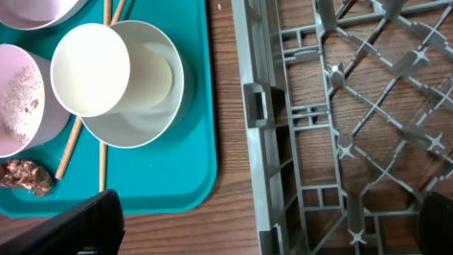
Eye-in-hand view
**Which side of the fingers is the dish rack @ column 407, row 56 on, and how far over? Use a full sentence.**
The lateral offset of the dish rack @ column 407, row 56 from the gripper fingertips is 0.091 meters to the right.

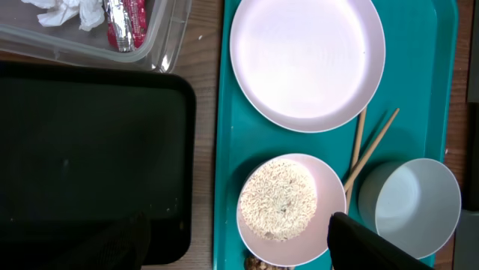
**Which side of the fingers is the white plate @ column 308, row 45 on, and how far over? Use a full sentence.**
The lateral offset of the white plate @ column 308, row 45 from the gripper fingertips is 0.081 meters to the right.

